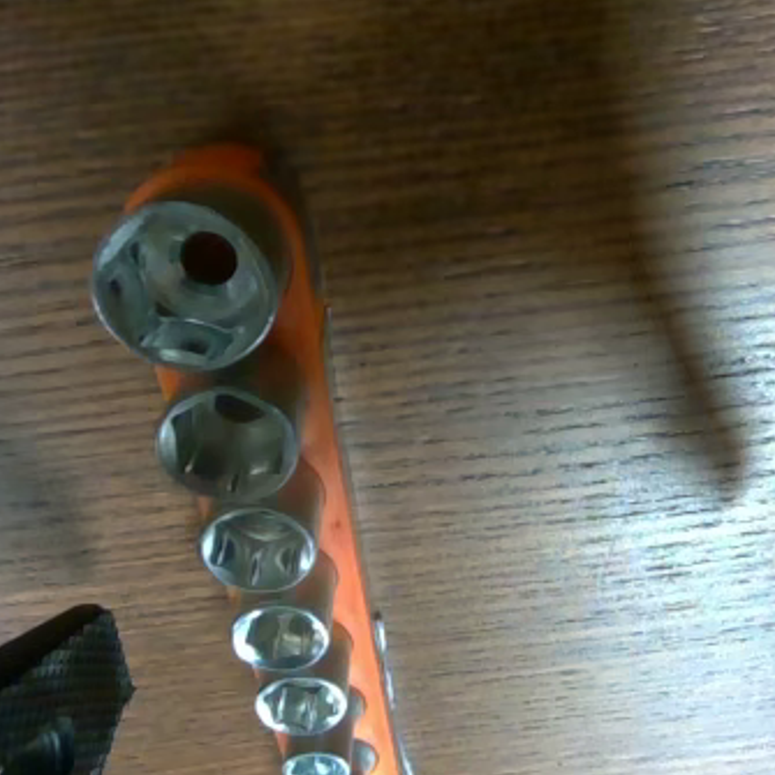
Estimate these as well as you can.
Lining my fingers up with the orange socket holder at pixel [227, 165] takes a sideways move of 2.4 centimeters to the left.
